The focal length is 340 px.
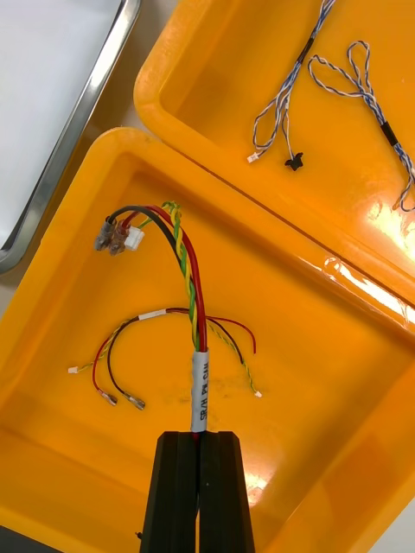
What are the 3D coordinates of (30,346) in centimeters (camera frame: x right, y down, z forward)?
(-14.6, 6.0, 29.3)

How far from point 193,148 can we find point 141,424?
0.250m

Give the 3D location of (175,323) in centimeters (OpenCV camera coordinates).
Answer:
(-2.2, 4.1, 29.9)

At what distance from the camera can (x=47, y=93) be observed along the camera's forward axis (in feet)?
0.841

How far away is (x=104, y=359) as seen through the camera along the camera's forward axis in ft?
0.994

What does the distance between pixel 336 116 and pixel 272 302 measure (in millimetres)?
159

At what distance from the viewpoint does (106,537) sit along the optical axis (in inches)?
11.12

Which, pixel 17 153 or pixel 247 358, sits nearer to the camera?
pixel 17 153

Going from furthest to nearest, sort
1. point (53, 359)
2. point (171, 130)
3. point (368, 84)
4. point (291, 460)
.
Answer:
1. point (291, 460)
2. point (53, 359)
3. point (368, 84)
4. point (171, 130)

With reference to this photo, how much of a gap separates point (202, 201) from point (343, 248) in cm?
9.8

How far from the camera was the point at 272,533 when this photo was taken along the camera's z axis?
350mm

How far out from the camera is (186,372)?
30.9 cm

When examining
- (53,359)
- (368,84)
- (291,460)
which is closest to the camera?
(368,84)

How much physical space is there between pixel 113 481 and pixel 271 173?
322 millimetres

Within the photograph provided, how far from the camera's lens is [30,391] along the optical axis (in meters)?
0.309

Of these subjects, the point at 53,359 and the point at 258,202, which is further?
the point at 53,359

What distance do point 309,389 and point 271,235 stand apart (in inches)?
6.79

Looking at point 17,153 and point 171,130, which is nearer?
point 171,130

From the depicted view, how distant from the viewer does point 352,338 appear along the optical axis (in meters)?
0.308

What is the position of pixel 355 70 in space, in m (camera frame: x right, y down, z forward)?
(0.120, -0.159, 0.260)

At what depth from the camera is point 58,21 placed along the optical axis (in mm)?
247

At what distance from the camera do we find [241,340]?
30.4 cm

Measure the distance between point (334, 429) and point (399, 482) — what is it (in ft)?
0.220
